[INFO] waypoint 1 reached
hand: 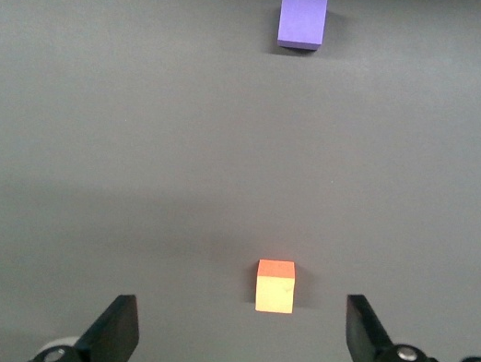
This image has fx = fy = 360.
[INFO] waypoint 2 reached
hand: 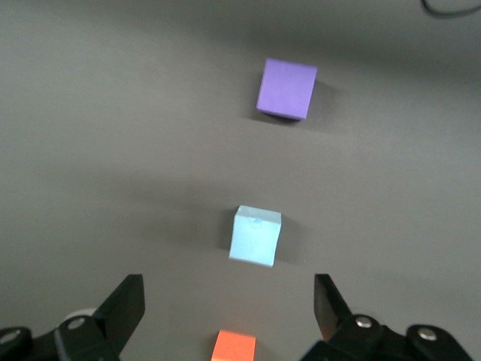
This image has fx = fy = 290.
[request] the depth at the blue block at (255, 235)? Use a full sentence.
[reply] The range from the camera to the blue block at (255, 235) is 0.381 metres.
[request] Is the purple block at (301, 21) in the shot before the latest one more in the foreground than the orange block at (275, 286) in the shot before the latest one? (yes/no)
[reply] yes
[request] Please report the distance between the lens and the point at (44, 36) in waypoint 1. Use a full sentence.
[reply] The point at (44, 36) in waypoint 1 lies at roughly 0.582 metres from the camera.
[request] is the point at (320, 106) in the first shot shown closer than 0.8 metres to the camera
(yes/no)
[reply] yes
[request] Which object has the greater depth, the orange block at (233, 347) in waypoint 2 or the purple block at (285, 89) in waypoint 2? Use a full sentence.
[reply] Comparing the purple block at (285, 89) in waypoint 2 and the orange block at (233, 347) in waypoint 2, the more distant object is the orange block.
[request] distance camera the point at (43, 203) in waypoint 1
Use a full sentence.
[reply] Relative to the camera, the point at (43, 203) in waypoint 1 sits at a depth of 0.645 metres.
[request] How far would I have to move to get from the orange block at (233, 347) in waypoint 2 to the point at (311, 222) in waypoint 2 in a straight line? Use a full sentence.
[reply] In the real scene, the orange block at (233, 347) in waypoint 2 and the point at (311, 222) in waypoint 2 are separated by 0.225 metres, point to point.
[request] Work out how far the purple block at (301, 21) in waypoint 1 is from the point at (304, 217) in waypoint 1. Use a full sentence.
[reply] The Euclidean distance from the purple block at (301, 21) in waypoint 1 to the point at (304, 217) in waypoint 1 measures 0.301 metres.
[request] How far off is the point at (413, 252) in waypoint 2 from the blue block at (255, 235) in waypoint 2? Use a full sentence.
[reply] The direct distance between the blue block at (255, 235) in waypoint 2 and the point at (413, 252) in waypoint 2 works out to 0.235 metres.
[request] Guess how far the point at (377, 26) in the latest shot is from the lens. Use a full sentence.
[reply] Seen from the camera, the point at (377, 26) in the latest shot lies at a depth of 0.379 metres.
